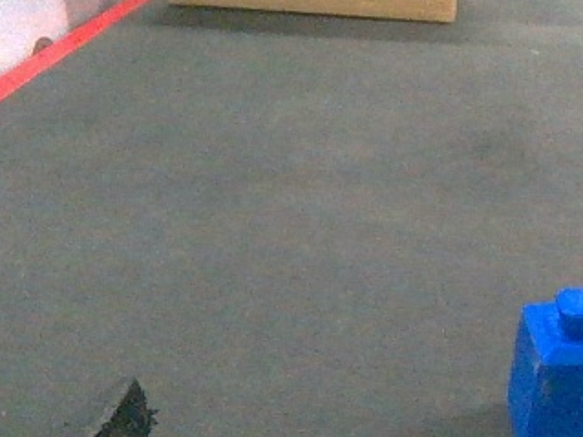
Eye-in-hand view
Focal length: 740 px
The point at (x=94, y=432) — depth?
The depth is 9 cm.
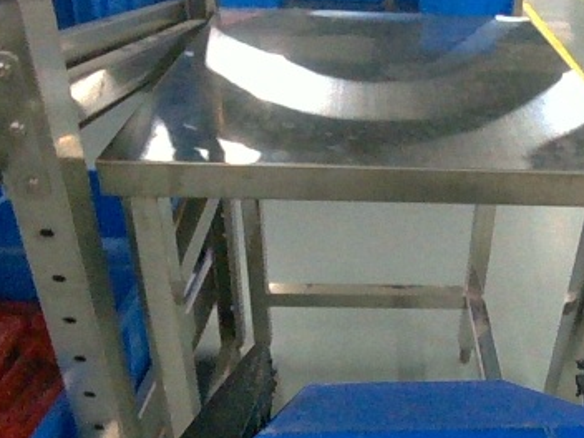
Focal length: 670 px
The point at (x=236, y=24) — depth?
The depth is 113 cm.
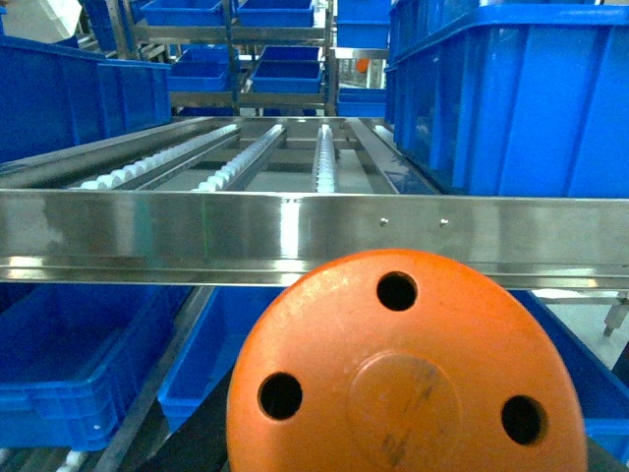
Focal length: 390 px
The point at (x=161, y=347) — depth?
The depth is 101 cm.
